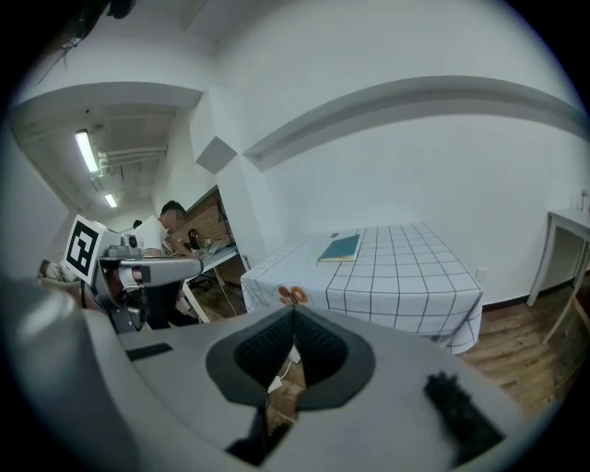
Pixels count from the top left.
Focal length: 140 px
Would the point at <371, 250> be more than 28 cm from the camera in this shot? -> Yes.
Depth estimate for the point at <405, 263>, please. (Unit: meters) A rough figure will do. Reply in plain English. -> The camera is separated from the point at <405, 263> by 0.36 m.
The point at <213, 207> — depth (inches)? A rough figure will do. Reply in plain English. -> The range from the camera to the point at <213, 207> is 64 in.
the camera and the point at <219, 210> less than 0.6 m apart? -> No.
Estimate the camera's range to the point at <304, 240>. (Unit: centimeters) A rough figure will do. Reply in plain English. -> From the viewpoint of this photo, the point at <304, 240> is 89 cm away.
